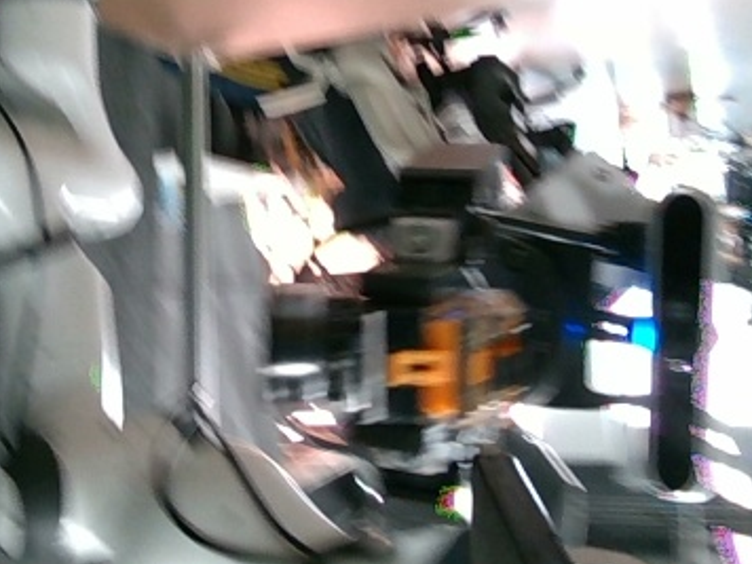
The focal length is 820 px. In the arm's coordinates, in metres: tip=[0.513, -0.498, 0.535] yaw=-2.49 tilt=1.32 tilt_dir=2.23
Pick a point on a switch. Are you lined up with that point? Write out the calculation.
Switch: pixel (442, 358)
Spot straight below the gripper: above the picture
Gap right in the picture: about 0.066 m
Gap up in the picture: about -0.128 m
Picture right, in the arm's axes = (cos(yaw), sin(yaw)) = (cos(-2.49), sin(-2.49)) = (-0.795, -0.606)
Picture up, in the arm's axes = (-sin(yaw), cos(yaw)) = (0.606, -0.795)
Move = gap right * picture right + gap up * picture up = 0.066 * (-0.795, -0.606) + (-0.128) * (0.606, -0.795) = (-0.130, 0.062) m
Target = tip + move = (0.513, -0.498) + (-0.130, 0.062) = (0.383, -0.436) m
Distance to move = sqrt((-0.130)^2 + 0.062^2) = 0.144 m
Lined up (within 0.02 m)? 0.144 >= 0.02, so no
